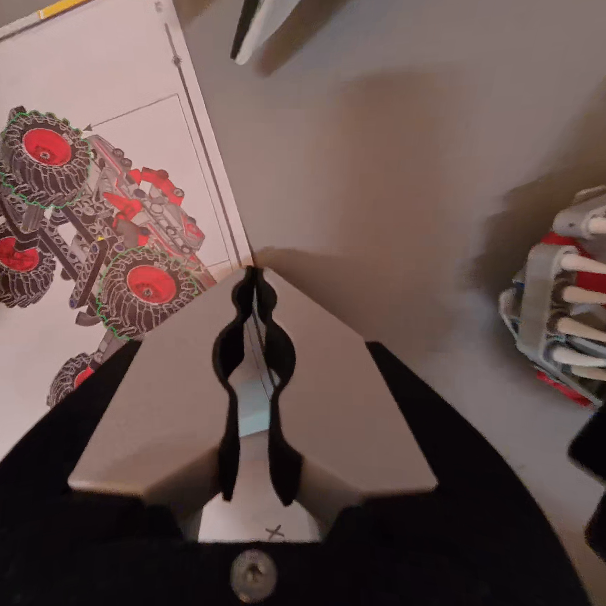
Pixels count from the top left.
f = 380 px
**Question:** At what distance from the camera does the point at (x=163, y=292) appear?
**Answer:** Approximately 0.152 meters

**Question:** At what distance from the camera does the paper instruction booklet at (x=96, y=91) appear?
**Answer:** Approximately 0.149 meters

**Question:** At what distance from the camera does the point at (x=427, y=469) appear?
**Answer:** Approximately 0.070 meters

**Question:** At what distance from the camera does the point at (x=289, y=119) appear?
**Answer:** Approximately 0.154 meters

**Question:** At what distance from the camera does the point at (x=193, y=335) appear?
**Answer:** Approximately 0.096 meters

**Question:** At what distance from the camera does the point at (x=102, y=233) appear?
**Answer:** Approximately 0.152 meters

